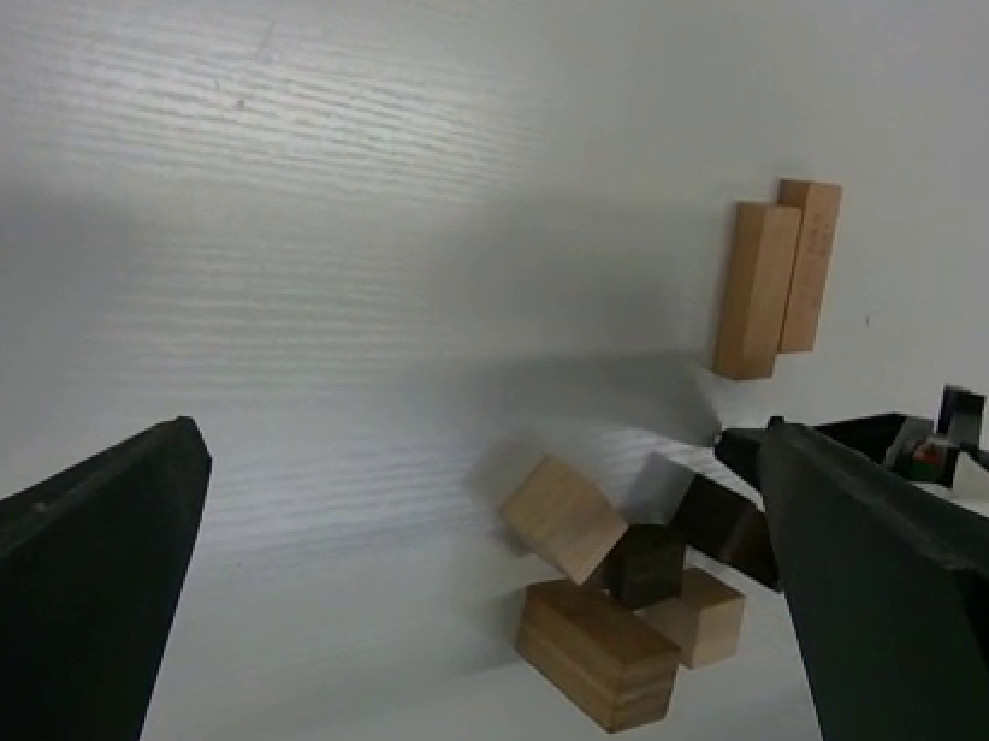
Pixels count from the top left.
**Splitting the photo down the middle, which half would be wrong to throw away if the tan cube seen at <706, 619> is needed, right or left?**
Right.

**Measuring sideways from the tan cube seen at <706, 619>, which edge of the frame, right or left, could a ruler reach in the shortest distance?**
Right.

